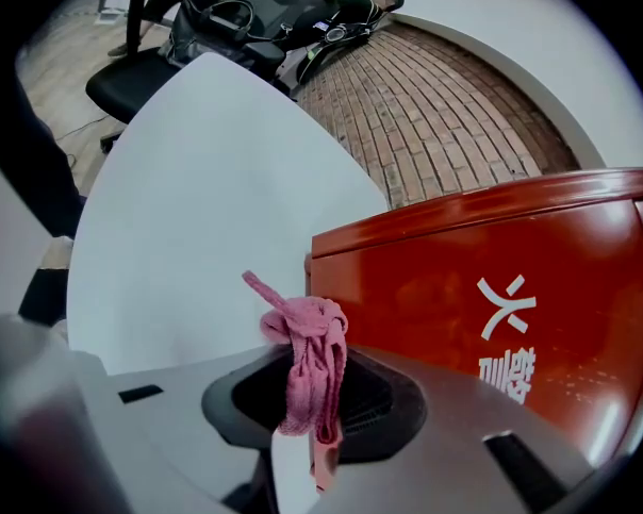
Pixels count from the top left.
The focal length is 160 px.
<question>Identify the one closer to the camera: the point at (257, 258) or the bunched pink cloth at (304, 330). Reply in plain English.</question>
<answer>For the point at (257, 258) versus the bunched pink cloth at (304, 330), closer to the camera is the bunched pink cloth at (304, 330).</answer>
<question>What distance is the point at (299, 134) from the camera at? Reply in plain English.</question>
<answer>By my estimate, the point at (299, 134) is 0.222 m from the camera.</answer>
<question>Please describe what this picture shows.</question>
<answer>The picture shows a bunched pink cloth above a white surface, beside a large glossy red object with white characters, with a black chair, bags and a brick-patterned floor in the background.</answer>
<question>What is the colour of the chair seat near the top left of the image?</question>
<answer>The chair seat is black.</answer>
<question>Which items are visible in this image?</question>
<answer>Pink cloth, red box-like object, white table, black chair, bags.</answer>
